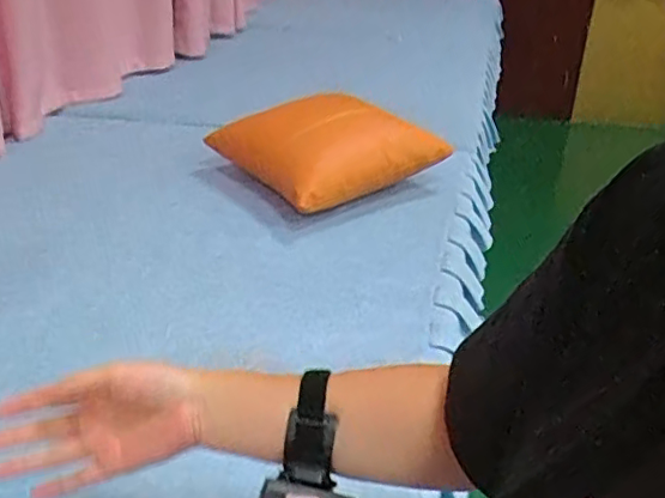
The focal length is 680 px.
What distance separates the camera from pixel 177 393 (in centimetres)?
51.0

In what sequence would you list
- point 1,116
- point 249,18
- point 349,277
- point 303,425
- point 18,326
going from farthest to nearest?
point 249,18 > point 1,116 > point 349,277 > point 18,326 > point 303,425

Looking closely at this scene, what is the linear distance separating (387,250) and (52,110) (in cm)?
106.0

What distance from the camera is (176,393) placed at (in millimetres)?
510

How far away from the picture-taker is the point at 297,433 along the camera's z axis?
0.50 metres

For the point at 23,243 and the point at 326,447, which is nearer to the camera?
the point at 326,447

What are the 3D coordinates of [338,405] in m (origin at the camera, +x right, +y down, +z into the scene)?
(0.004, 0.116, 0.505)

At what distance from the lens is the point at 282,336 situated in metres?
0.94

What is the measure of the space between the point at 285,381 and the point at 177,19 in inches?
80.78

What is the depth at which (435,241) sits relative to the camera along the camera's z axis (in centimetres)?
114.3

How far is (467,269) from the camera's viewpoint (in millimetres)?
1154

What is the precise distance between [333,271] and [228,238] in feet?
0.63

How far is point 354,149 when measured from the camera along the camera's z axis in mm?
1294

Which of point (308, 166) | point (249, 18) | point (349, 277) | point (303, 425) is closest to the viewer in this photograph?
point (303, 425)

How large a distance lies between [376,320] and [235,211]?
1.283 ft

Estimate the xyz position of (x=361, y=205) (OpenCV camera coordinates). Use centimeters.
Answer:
(5.4, -8.2, 127.5)

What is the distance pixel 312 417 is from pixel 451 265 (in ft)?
2.16

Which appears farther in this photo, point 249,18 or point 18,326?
point 249,18

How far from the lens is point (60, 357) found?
93.7 centimetres

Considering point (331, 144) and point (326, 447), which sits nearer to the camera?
point (326, 447)

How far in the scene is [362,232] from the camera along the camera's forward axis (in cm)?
120.6

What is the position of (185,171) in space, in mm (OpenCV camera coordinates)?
(-314, -165, 1447)

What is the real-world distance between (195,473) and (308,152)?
68.2cm
